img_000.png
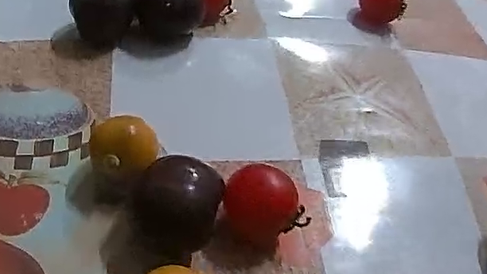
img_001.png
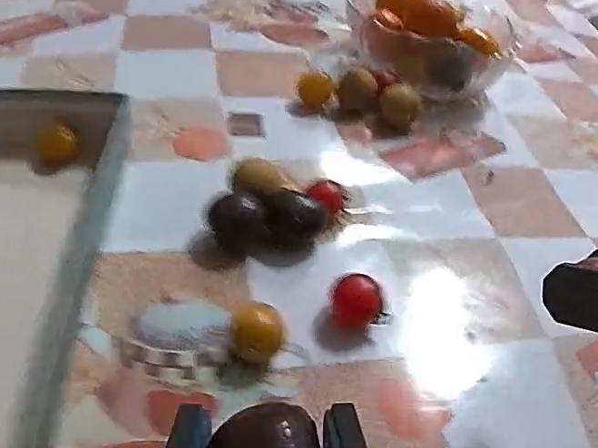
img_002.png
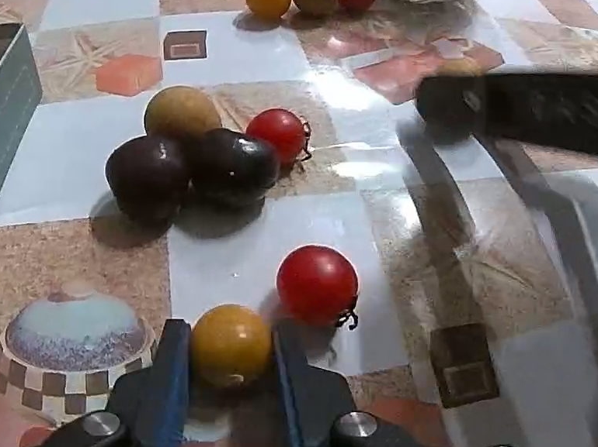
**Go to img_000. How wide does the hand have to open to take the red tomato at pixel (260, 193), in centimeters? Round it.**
2 centimeters

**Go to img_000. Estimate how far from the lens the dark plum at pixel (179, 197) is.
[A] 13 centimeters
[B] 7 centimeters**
A

